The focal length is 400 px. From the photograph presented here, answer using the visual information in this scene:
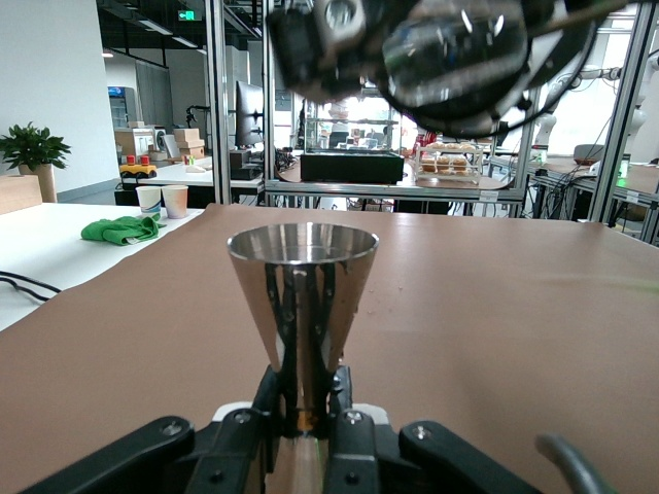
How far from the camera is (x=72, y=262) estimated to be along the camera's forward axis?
0.77 m

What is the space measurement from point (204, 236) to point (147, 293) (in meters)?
0.33

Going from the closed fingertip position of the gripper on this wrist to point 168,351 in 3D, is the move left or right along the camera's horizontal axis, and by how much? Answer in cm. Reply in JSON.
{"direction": "left", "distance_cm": 18.6}

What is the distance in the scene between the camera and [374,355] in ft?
1.58

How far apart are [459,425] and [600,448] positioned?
0.12m

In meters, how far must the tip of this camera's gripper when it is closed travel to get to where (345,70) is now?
0.19

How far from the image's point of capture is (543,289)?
69.4cm

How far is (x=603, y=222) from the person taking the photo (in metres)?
1.21

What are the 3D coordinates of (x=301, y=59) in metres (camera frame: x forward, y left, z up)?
(0.232, 0.018, 0.113)

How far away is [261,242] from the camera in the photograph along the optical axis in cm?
14.3

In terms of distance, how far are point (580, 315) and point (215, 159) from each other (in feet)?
3.31

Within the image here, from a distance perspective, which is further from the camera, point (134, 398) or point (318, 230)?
point (134, 398)

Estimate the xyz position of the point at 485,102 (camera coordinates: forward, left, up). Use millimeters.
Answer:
(236, -91, 89)

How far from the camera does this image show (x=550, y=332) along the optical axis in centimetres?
54.8

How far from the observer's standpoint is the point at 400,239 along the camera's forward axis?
97.6cm

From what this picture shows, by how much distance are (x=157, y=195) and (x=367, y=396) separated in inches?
38.45

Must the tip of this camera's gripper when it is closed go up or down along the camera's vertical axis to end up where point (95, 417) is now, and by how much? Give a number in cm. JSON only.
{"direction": "down", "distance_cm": 9.2}

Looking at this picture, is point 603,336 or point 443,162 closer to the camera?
point 603,336

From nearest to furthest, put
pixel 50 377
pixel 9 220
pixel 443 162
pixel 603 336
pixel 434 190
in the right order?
pixel 50 377, pixel 603 336, pixel 9 220, pixel 434 190, pixel 443 162

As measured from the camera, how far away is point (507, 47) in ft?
0.72

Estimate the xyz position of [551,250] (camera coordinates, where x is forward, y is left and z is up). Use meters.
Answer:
(0.918, -0.506, 0.002)

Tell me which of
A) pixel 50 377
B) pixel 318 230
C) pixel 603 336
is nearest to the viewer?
pixel 318 230

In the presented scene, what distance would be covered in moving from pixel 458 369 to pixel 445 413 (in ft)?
0.27

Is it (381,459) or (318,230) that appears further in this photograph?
(318,230)

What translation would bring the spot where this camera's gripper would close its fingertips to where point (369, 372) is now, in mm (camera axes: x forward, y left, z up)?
(286, -52, -74)

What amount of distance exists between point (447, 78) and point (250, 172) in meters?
1.76

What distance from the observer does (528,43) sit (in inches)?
8.79
